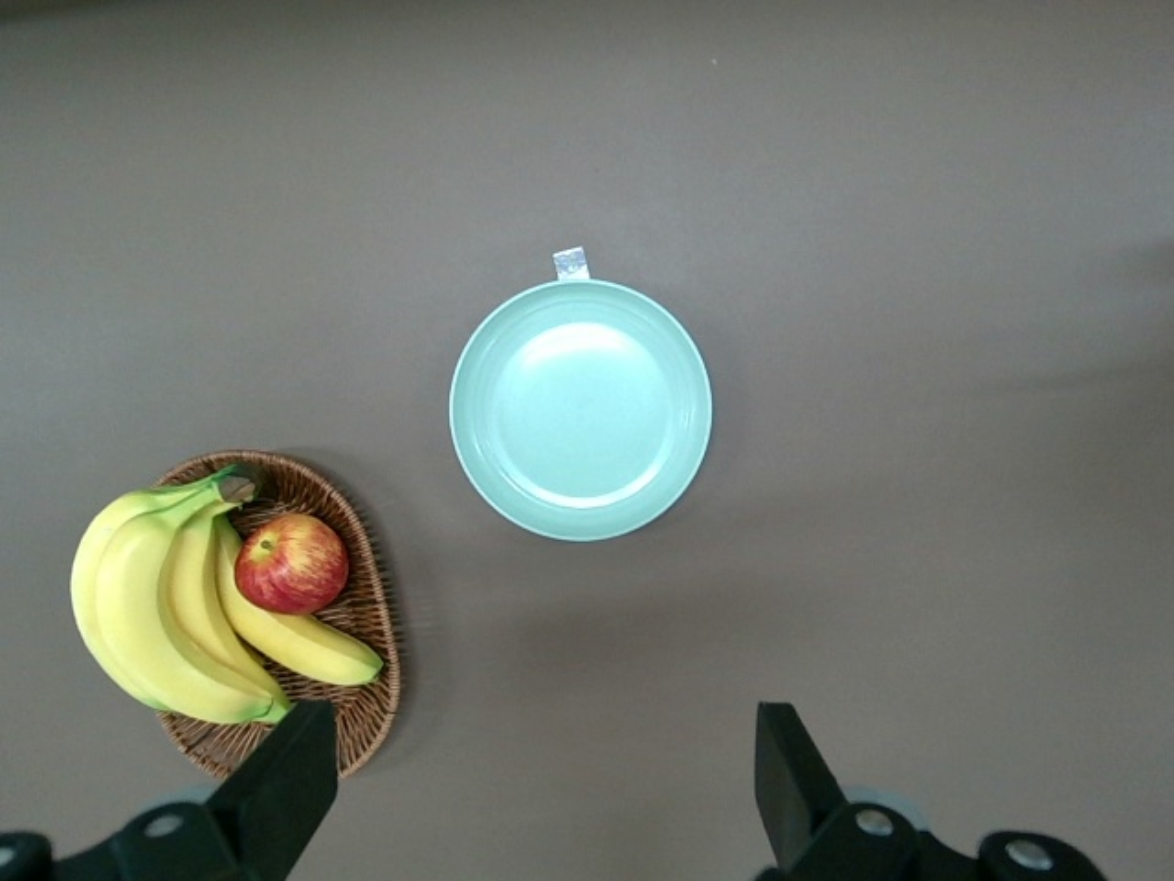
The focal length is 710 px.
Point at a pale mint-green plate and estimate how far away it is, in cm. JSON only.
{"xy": [580, 402], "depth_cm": 55.3}
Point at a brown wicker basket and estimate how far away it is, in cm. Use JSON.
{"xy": [296, 487], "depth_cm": 54.9}
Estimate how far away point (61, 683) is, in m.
0.597
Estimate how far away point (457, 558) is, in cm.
57.4
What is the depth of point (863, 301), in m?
0.544
